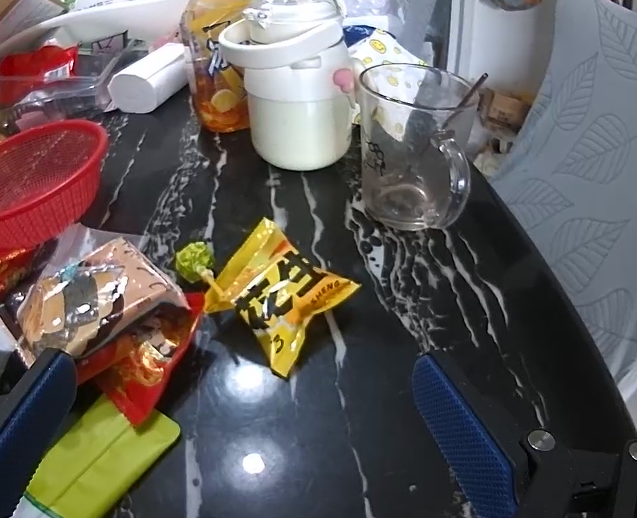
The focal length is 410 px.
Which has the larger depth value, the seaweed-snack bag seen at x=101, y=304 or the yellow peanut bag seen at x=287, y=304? yellow peanut bag
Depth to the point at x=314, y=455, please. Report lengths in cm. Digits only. 19.4
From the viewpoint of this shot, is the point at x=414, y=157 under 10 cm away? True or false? false
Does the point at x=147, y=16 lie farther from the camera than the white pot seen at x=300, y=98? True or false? true
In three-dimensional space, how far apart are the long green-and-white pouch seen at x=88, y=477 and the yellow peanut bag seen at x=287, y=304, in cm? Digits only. 14.7
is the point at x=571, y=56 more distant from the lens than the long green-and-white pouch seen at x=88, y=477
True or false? true
